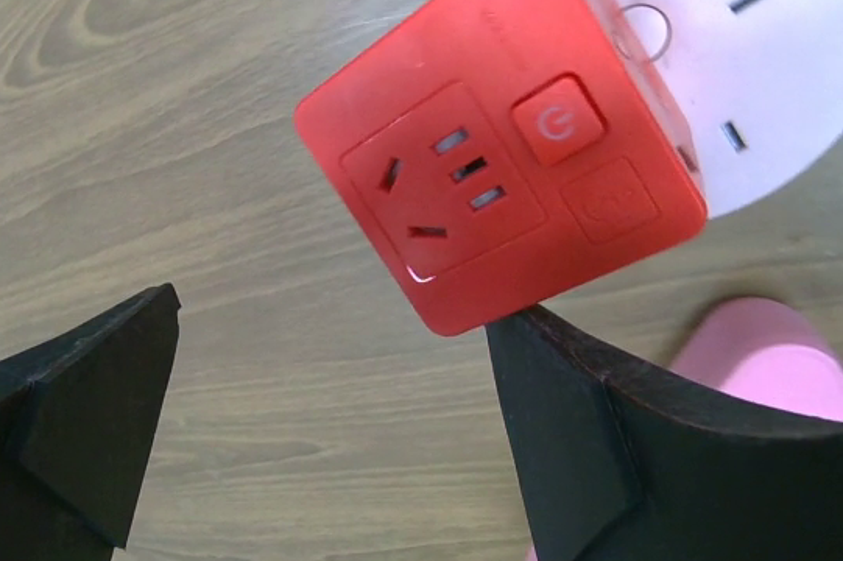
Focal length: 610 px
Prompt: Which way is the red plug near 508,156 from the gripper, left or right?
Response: right

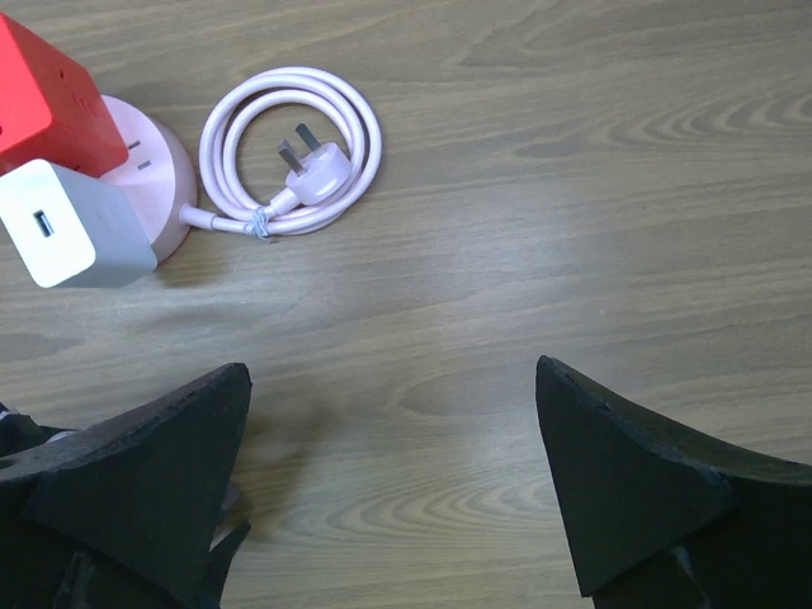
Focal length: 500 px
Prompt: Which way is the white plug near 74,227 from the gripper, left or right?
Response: left

